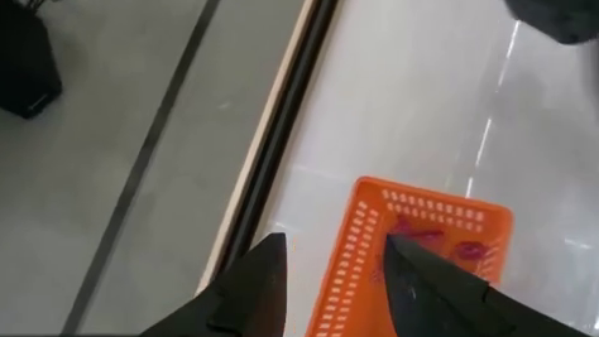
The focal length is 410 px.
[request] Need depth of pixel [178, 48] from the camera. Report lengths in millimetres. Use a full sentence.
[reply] Pixel [178, 48] is at a depth of 1851 mm.
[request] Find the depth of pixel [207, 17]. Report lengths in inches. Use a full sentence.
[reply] The range from the camera to pixel [207, 17] is 72.5 in.
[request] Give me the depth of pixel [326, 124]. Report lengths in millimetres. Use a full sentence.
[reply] In this image, the depth of pixel [326, 124] is roughly 415 mm.
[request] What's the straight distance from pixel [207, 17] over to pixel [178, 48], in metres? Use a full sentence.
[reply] Pixel [207, 17] and pixel [178, 48] are 0.191 m apart.
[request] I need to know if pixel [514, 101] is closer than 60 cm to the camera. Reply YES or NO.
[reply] YES
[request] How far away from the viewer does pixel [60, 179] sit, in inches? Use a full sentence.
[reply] Looking through the camera, pixel [60, 179] is about 74.4 in away.
